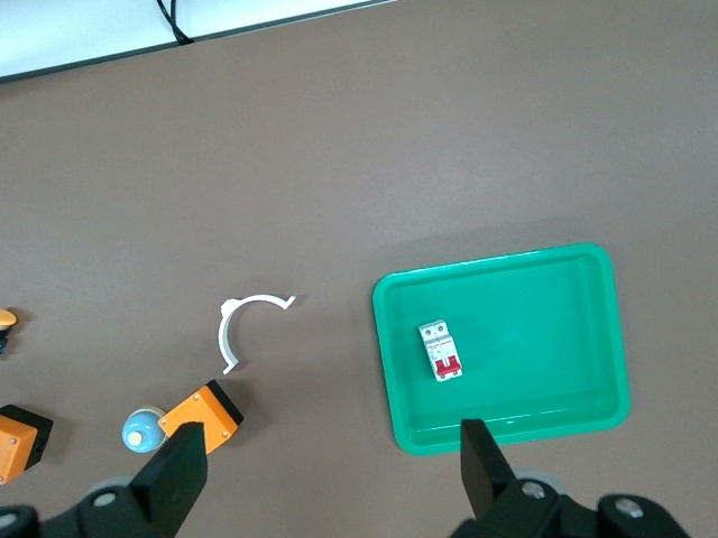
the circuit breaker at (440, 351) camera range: 581mm
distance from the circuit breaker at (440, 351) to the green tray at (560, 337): 188mm
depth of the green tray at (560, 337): 624mm
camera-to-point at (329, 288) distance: 635mm
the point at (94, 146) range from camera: 638mm
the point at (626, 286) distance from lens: 618mm
